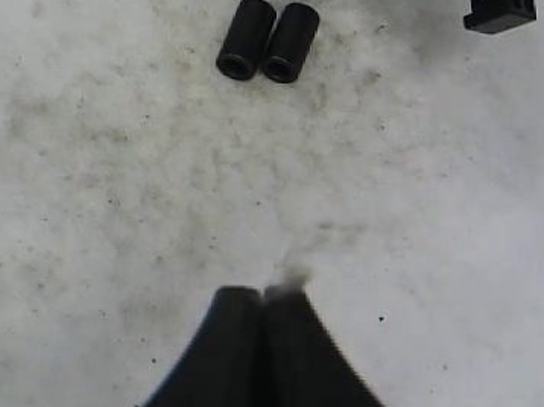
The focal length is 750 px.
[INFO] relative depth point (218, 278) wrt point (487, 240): -0.044 meters
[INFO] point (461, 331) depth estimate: 0.318 meters
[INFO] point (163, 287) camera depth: 0.285 meters
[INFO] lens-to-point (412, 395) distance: 0.303 meters
